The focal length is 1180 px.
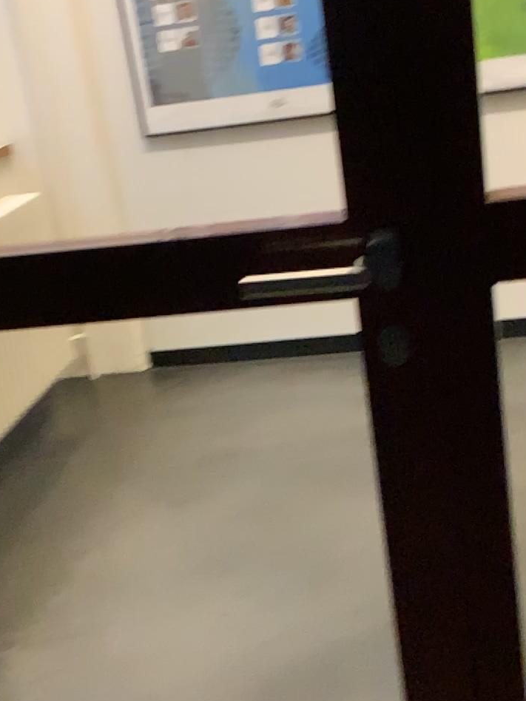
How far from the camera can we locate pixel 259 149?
13.1 feet

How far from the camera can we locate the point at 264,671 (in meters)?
2.42

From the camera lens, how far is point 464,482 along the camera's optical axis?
1369 mm

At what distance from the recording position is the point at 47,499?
3384 millimetres

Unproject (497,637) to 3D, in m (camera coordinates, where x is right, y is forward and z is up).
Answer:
(0.29, 1.44, -0.35)

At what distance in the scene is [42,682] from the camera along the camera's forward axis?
2488 mm

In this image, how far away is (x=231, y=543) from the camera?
2978 millimetres

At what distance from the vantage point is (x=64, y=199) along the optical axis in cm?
414

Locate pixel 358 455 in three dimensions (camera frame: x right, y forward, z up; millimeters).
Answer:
(276, 3381, -301)

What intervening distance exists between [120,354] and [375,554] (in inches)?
73.8

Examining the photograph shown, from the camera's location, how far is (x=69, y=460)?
360 centimetres

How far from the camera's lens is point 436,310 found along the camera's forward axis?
51.1 inches

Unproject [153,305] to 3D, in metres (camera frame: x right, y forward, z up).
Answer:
(-0.13, 1.36, 0.05)
